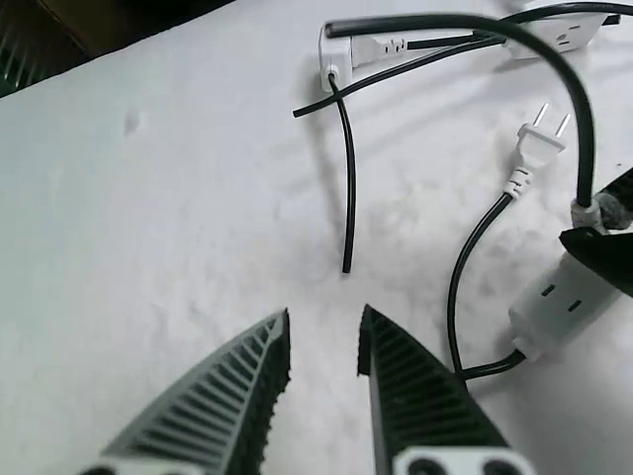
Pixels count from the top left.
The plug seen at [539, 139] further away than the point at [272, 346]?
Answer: yes
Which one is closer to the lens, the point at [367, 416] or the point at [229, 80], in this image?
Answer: point at [367, 416]
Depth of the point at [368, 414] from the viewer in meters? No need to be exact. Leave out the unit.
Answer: 0.18
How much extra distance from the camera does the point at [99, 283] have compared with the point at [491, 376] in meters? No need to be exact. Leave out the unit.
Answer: 0.07
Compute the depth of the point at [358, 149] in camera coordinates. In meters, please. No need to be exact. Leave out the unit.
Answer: 0.24
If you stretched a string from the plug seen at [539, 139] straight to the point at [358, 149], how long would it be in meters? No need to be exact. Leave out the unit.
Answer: 0.09
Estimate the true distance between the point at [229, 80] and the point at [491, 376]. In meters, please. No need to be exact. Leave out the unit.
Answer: 0.23
